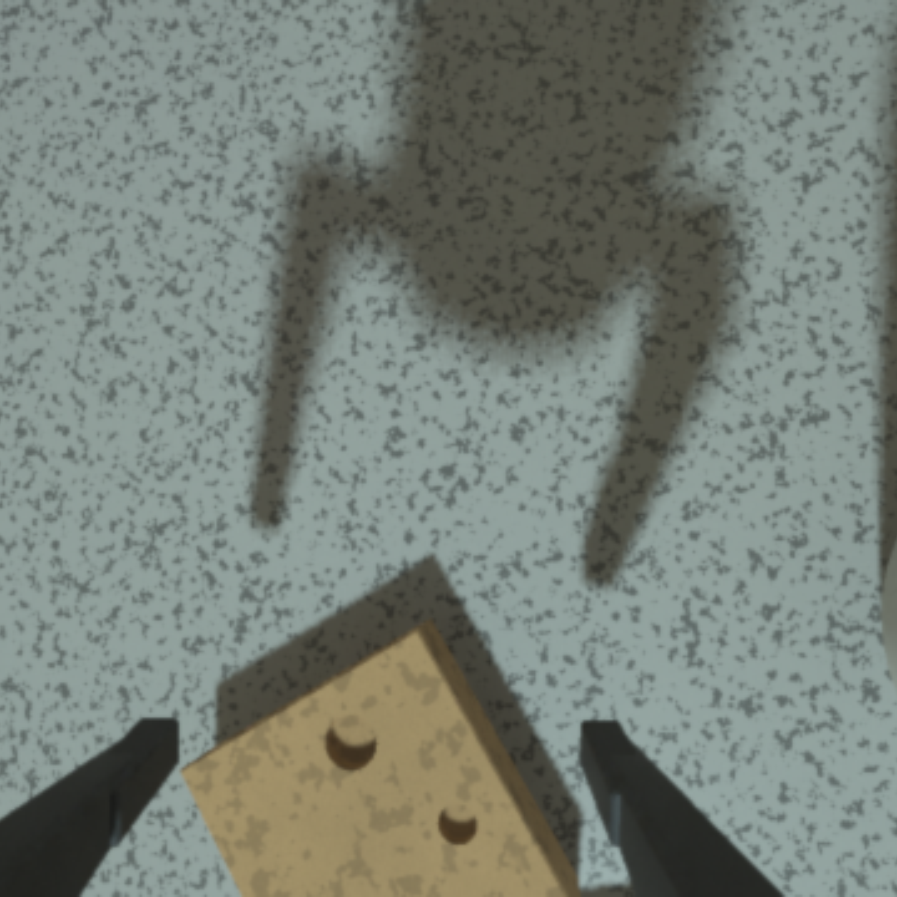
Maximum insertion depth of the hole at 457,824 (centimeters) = 0.3
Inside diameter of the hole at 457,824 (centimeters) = 0.8
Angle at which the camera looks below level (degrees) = 80
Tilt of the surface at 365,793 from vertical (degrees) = 90
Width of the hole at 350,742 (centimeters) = 1.1
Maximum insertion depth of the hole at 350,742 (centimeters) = 0.4
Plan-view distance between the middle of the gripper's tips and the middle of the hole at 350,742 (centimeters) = 1.3
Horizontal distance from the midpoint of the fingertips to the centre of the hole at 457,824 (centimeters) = 2.4
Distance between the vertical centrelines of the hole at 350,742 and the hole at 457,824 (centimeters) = 2.6
